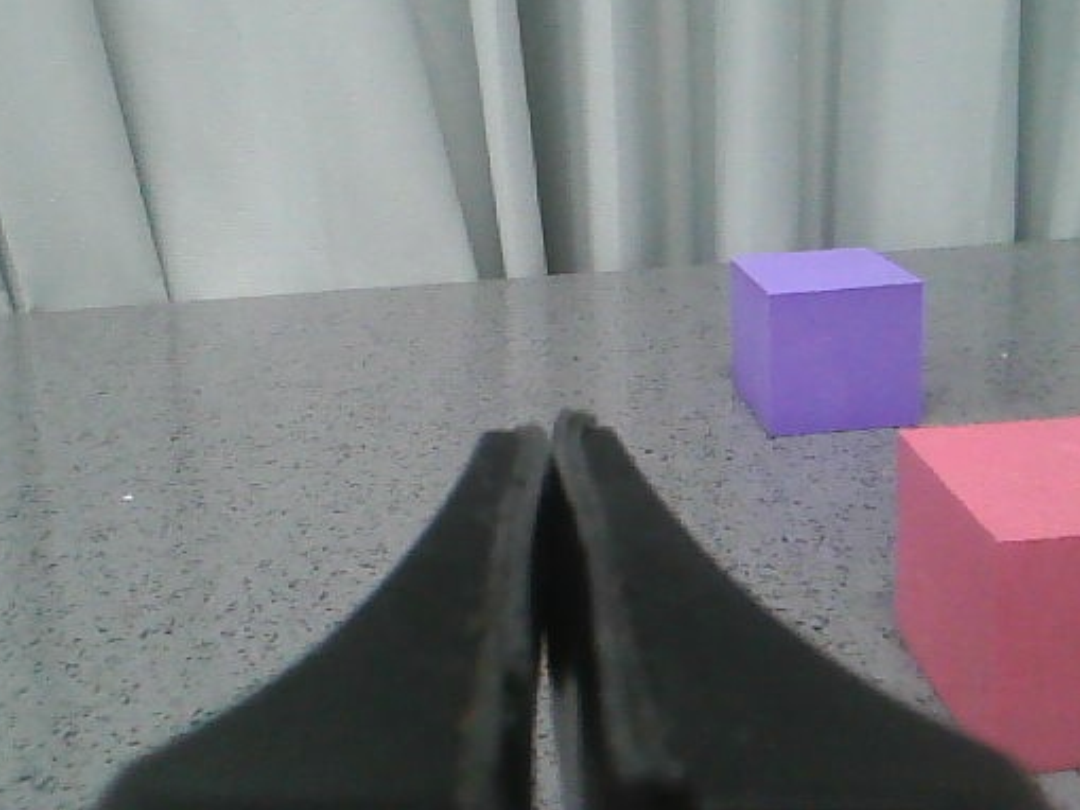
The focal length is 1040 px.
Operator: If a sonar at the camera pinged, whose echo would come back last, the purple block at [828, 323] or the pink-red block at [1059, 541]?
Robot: the purple block
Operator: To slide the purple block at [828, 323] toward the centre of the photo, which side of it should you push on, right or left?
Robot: right
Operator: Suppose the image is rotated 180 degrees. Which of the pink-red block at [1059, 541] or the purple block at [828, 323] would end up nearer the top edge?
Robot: the pink-red block
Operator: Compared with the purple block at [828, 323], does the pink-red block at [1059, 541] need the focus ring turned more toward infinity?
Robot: no
